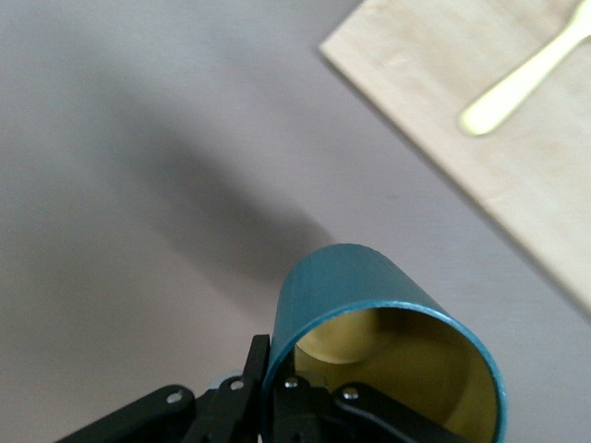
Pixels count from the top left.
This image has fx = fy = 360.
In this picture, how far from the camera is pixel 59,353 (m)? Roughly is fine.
Approximately 0.32 meters.
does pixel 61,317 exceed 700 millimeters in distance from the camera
No
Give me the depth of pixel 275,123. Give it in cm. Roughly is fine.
Maybe 30 centimeters.
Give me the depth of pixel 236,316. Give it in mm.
Its depth is about 301 millimeters.
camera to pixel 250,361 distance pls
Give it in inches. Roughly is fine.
5 inches.
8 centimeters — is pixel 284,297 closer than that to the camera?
No
